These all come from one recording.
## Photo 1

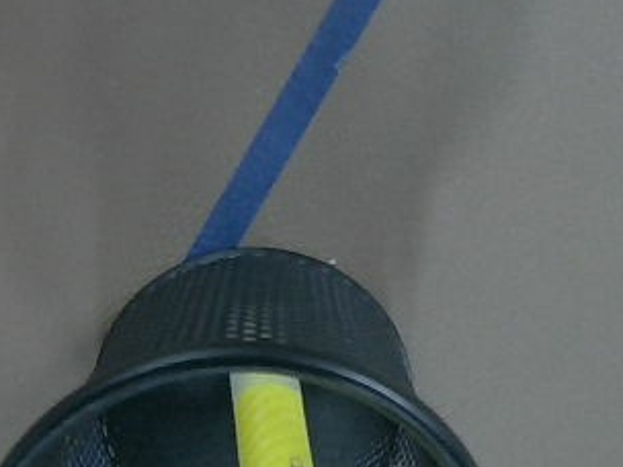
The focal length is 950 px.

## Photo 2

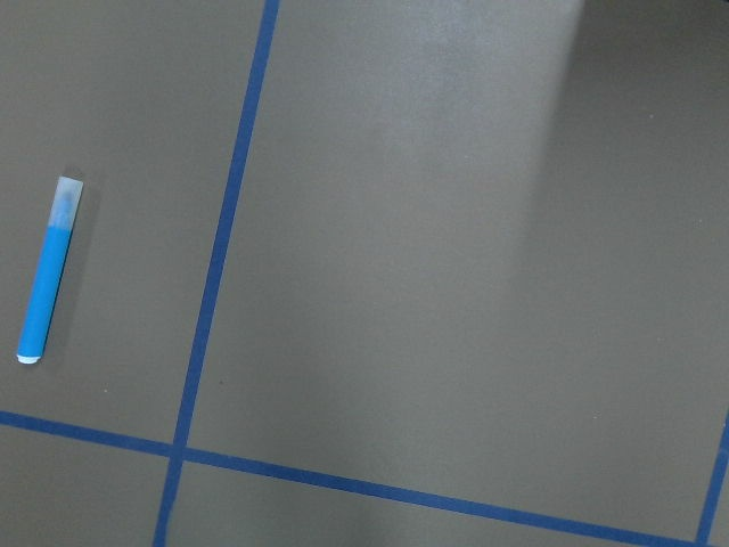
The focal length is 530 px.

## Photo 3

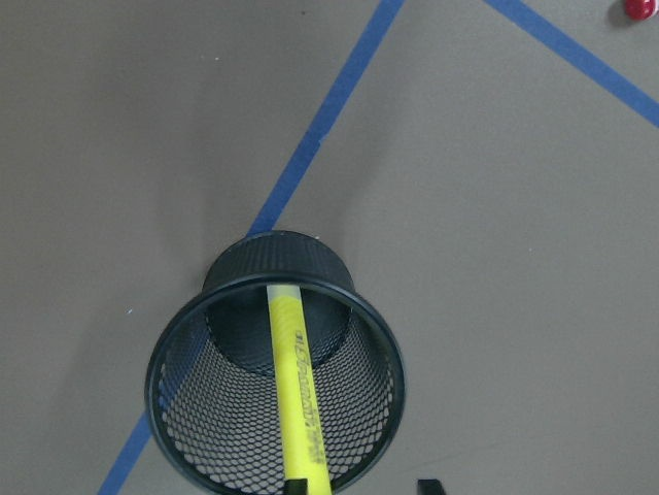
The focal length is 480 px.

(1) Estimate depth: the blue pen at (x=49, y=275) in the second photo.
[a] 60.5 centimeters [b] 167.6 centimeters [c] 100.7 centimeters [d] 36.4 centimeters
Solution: d
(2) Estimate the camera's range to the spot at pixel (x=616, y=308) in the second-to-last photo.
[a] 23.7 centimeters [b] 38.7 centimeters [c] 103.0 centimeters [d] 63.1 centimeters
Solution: b
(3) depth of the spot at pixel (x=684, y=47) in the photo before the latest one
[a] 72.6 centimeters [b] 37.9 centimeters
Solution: b
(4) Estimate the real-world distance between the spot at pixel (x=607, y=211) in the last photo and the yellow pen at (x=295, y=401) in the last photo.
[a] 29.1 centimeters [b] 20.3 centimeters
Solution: b
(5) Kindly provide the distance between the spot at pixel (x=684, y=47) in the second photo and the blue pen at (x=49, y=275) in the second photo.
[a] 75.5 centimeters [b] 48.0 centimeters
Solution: b
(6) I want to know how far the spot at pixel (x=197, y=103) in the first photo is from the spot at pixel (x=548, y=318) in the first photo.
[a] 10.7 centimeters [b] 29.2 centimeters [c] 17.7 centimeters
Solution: a
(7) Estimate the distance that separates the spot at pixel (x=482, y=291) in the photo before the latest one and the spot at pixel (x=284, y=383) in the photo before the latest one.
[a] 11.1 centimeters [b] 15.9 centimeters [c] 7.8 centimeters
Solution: b
